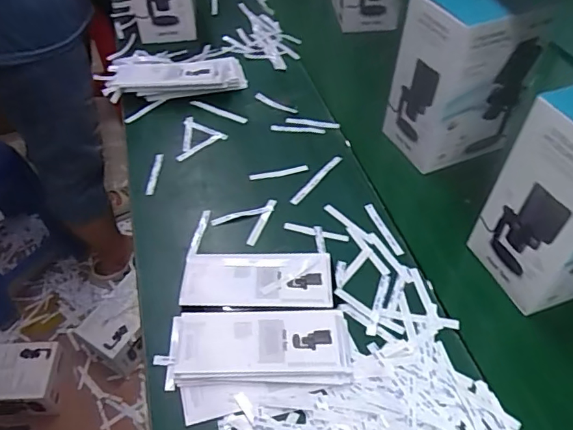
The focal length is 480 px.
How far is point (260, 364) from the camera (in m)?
0.514
